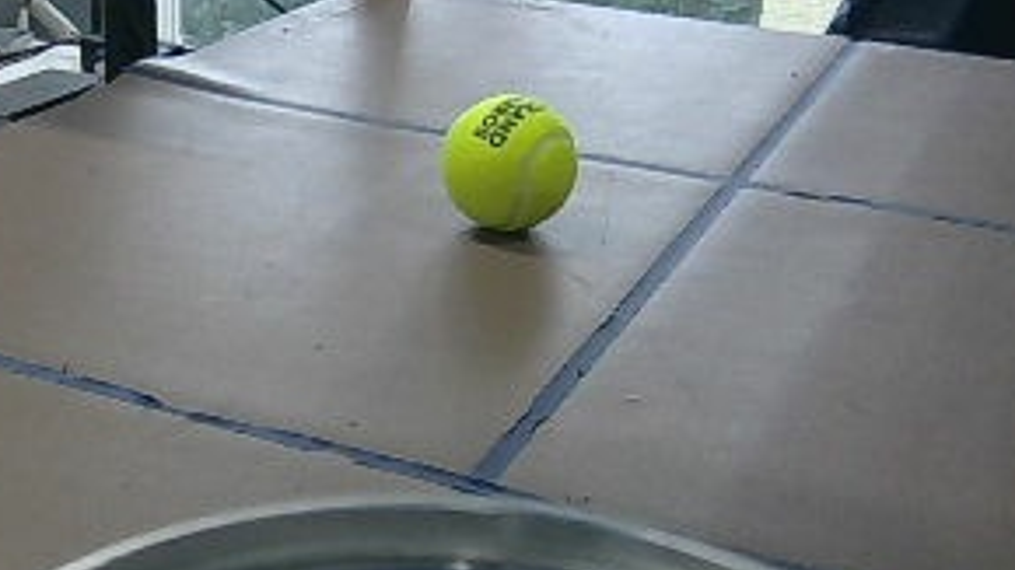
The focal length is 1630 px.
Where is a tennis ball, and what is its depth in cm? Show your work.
Position in the image: (512, 155)
Opposite edges: (442, 164), (575, 164)
Size in pixels = 575 - 442 = 133 px
Actual size ≈ 6.4 cm
Distance from the camera = focal length · actual size / size in pixels = 1630 · 6.4 / 133 = 78.4 cm
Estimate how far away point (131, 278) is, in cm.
74.4
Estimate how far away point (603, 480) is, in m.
0.581
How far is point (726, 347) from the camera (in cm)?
69.3
